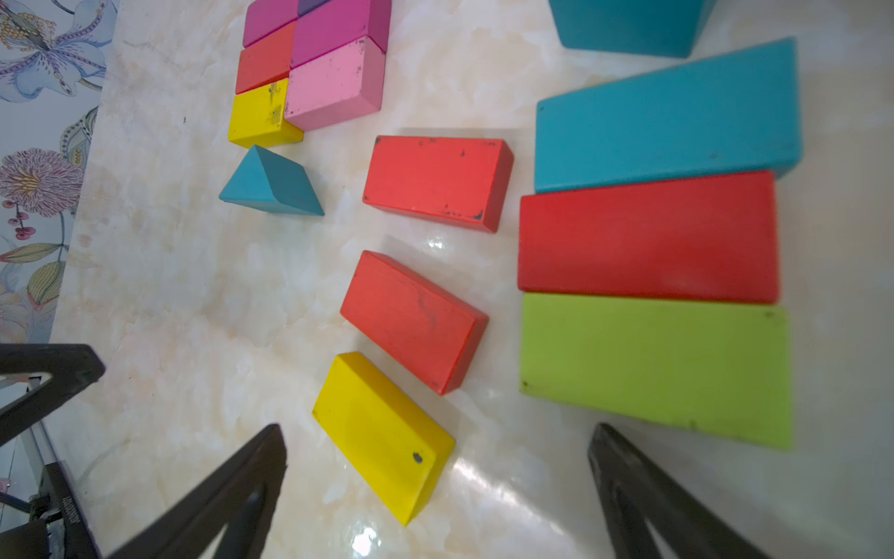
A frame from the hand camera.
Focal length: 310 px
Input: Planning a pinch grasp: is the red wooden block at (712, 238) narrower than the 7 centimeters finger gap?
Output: yes
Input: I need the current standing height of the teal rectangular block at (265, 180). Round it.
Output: It's 3 centimeters tall.
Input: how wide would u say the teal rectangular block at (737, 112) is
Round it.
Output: The teal rectangular block at (737, 112): about 3 centimeters.
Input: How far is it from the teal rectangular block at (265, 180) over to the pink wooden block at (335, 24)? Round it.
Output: It's about 9 centimeters.
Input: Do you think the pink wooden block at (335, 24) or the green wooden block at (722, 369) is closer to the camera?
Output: Looks like the green wooden block.
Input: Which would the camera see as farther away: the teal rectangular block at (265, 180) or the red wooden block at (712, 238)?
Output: The teal rectangular block is further away.
